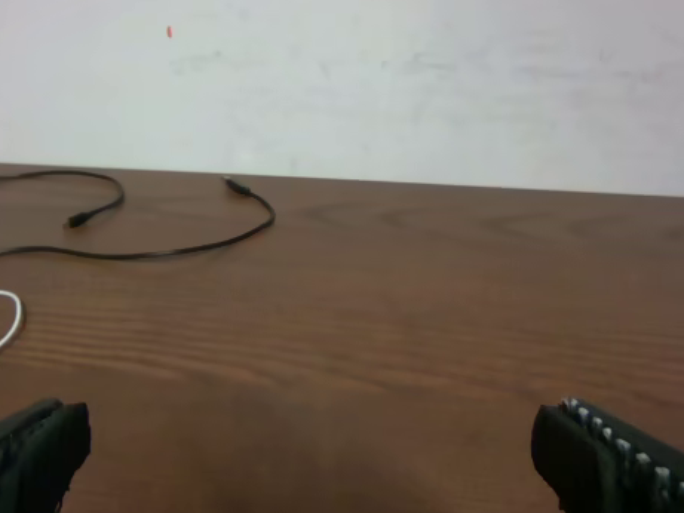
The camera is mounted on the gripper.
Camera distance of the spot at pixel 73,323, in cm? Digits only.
35.2
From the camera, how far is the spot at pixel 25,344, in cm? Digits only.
32.9
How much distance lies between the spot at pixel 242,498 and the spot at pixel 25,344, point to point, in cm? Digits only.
20.1
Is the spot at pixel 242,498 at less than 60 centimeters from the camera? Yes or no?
Yes
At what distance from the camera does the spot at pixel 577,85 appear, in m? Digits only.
0.556
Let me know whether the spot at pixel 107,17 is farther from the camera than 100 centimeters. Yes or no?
No
